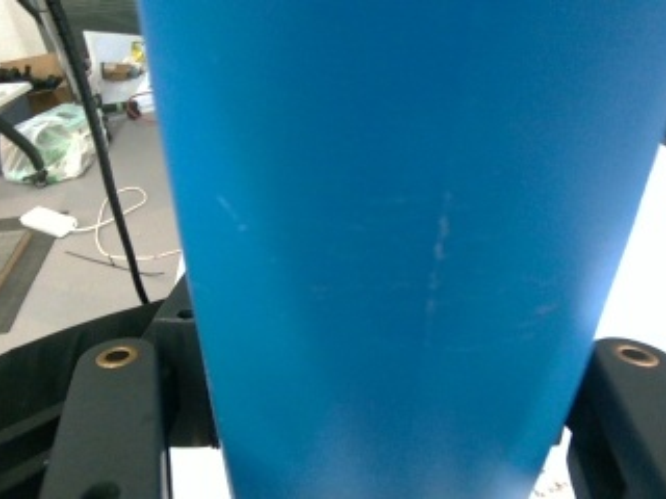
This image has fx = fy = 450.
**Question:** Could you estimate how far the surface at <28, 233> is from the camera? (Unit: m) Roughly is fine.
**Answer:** 1.6

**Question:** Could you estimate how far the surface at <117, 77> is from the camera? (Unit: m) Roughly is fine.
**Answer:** 2.6

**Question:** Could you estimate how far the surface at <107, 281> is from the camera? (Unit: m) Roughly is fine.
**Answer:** 1.4

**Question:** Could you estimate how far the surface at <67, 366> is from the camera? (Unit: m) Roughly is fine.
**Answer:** 0.4

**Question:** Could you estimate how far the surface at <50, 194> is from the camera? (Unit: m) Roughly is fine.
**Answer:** 1.8

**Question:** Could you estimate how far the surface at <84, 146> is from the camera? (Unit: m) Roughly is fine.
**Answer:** 2.0

